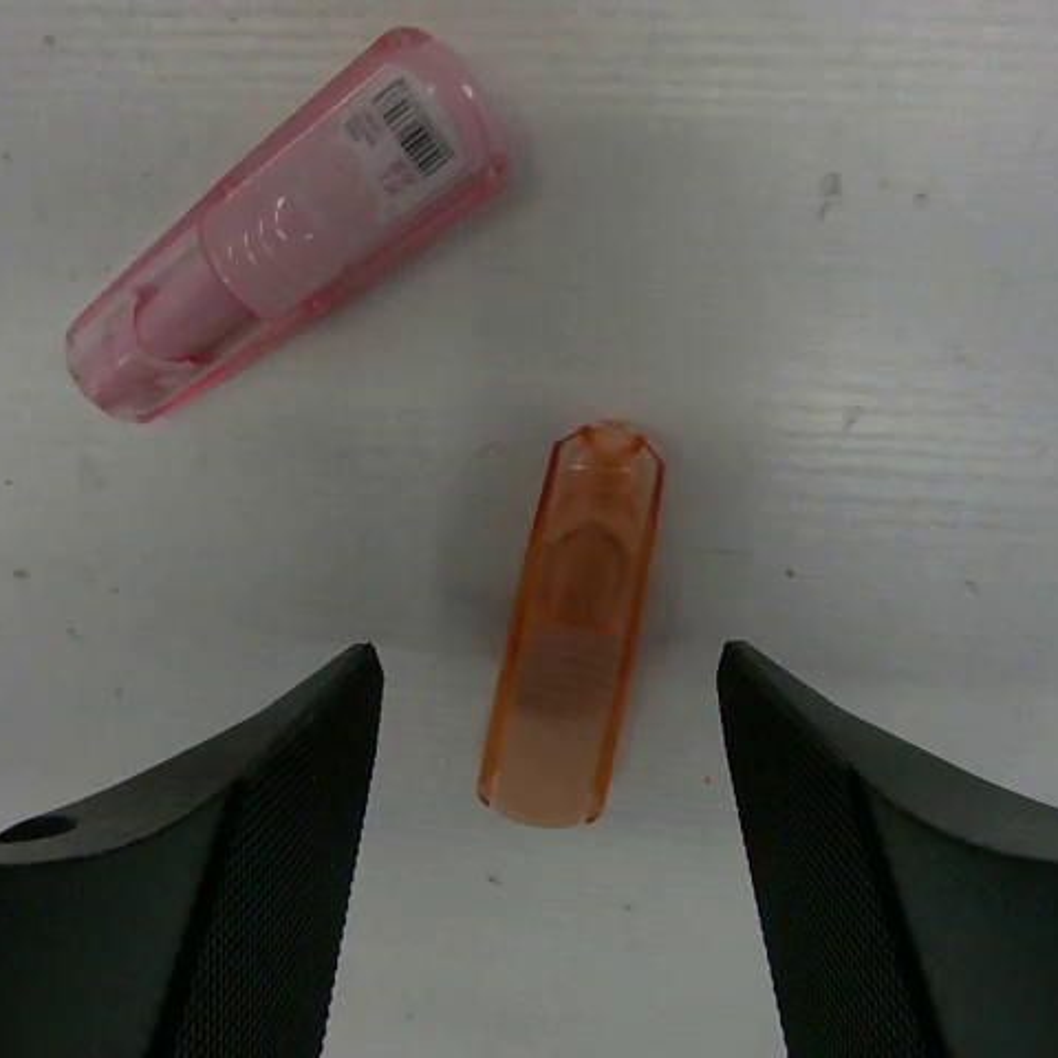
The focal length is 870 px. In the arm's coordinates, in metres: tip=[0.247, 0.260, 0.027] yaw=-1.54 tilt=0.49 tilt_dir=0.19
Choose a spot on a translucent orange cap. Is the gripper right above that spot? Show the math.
Translucent orange cap: at (574, 640)
Spot straight below the gripper: (557, 616)
Error right in the image ≈ 0.003 m
Error up in the image ≈ -0.005 m
Image right, in the arm's axes = (cos(yaw), sin(yaw)) = (cos(-1.54), sin(-1.54)) = (0.031, -1.000)
Image up, in the arm's axes = (-sin(yaw), cos(yaw)) = (1.000, 0.031)
Move = error right · image right + error up · image up = 0.003 · (0.031, -1.000) + (-0.005) · (1.000, 0.031) = (-0.005, -0.003) m
Target = tip + move = (0.247, 0.260) + (-0.005, -0.003) = (0.242, 0.257) m
Length of the move = √((-0.005)² + (-0.003)²) = 0.006 m
Lined up (within 0.02 m)? 0.006 < 0.02, so yes
